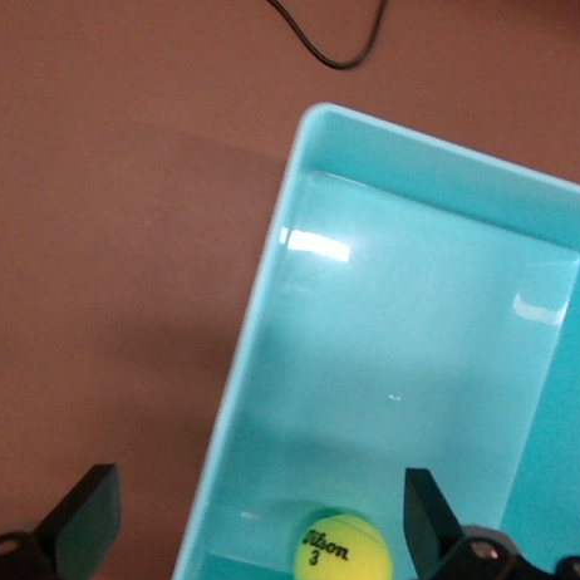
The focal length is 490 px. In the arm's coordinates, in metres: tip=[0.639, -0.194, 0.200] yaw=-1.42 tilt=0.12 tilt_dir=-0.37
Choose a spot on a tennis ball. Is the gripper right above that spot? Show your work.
Tennis ball: at (343, 564)
Going straight down, the gripper lands at: (266, 380)
Gap right in the image: about 0.048 m
Gap up in the image: about -0.111 m
Image right, in the arm's axes = (cos(yaw), sin(yaw)) = (cos(-1.42), sin(-1.42)) = (0.150, -0.989)
Image up, in the arm's axes = (-sin(yaw), cos(yaw)) = (0.989, 0.150)
Move = gap right * image right + gap up * image up = 0.048 * (0.150, -0.989) + (-0.111) * (0.989, 0.150) = (-0.103, -0.064) m
New position = tip + move = (0.639, -0.194) + (-0.103, -0.064) = (0.536, -0.258) m
Distance to move = sqrt((-0.103)^2 + (-0.064)^2) = 0.121 m
Lined up (within 0.02 m)? 0.121 >= 0.02, so no
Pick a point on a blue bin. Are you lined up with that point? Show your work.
Blue bin: at (466, 314)
Going straight down, the gripper lands at: (266, 380)
Gap right in the image: about 0.152 m
Gap up in the image: about 0.047 m
Image right, in the arm's axes = (cos(yaw), sin(yaw)) = (cos(-1.42), sin(-1.42)) = (0.150, -0.989)
Image up, in the arm's axes = (-sin(yaw), cos(yaw)) = (0.989, 0.150)
Move = gap right * image right + gap up * image up = 0.152 * (0.150, -0.989) + 0.047 * (0.989, 0.150) = (0.069, -0.143) m
New position = tip + move = (0.639, -0.194) + (0.069, -0.143) = (0.708, -0.337) m
Distance to move = sqrt(0.069^2 + (-0.143)^2) = 0.159 m
Lined up (within 0.02 m)? 0.159 >= 0.02, so no
